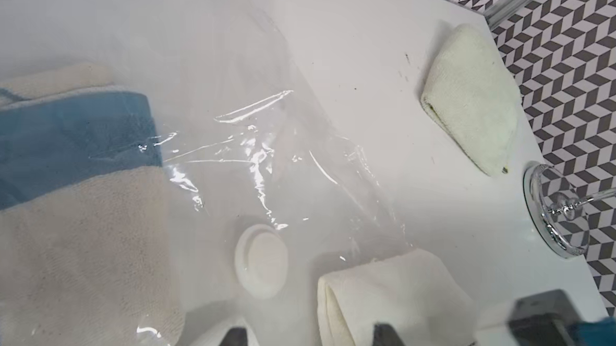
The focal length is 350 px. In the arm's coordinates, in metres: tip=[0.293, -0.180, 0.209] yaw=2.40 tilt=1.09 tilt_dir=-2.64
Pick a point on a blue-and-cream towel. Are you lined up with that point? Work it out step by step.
Blue-and-cream towel: at (7, 205)
Going straight down, the gripper lands at: (138, 335)
Gap right in the picture ≈ -0.091 m
Gap up in the picture ≈ 0.061 m
Picture right, in the arm's axes = (cos(yaw), sin(yaw)) = (cos(2.40), sin(2.40)) = (-0.737, 0.675)
Picture up, in the arm's axes = (-sin(yaw), cos(yaw)) = (-0.675, -0.737)
Move = gap right × picture right + gap up × picture up = -0.091 × (-0.737, 0.675) + 0.061 × (-0.675, -0.737) = (0.026, -0.106) m
New position = tip + move = (0.293, -0.180) + (0.026, -0.106) = (0.319, -0.286) m
Distance to move = √(0.026² + (-0.106)²) = 0.109 m
Lined up (within 0.02 m)? 0.109 ≥ 0.02, so no
